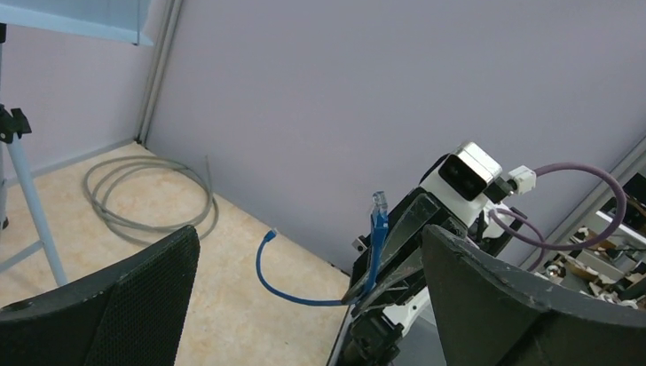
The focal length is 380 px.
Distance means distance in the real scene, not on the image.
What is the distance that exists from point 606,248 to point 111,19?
1140 mm

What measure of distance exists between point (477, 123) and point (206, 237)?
64.1cm

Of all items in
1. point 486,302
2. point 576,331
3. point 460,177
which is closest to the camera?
point 576,331

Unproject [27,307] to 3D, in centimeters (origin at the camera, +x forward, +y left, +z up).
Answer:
(7.1, 5.7, -2.4)

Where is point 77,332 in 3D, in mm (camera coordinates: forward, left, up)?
(69, 46, -28)

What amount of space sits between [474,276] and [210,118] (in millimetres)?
980

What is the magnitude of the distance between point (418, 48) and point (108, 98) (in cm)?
72.0

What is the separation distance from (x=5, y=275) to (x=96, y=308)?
694mm

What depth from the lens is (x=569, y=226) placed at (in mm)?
812

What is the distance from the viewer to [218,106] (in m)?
0.98

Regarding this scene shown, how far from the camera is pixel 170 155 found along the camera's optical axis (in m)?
1.08

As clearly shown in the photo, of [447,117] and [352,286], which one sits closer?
[352,286]

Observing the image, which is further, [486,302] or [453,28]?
[453,28]

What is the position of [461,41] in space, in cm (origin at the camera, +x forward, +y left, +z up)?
(77.3, -27.7, 28.3)

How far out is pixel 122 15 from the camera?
1.560 feet

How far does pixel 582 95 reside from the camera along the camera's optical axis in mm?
746

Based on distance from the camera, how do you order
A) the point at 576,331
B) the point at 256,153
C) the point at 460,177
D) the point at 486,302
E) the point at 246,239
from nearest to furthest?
the point at 576,331, the point at 486,302, the point at 460,177, the point at 246,239, the point at 256,153

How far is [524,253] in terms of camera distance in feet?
2.84

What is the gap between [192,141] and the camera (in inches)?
41.12

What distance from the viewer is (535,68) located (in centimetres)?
75.2

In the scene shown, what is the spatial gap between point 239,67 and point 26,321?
0.94m

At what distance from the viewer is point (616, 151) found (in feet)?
2.50

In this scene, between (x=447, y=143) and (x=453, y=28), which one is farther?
(x=447, y=143)
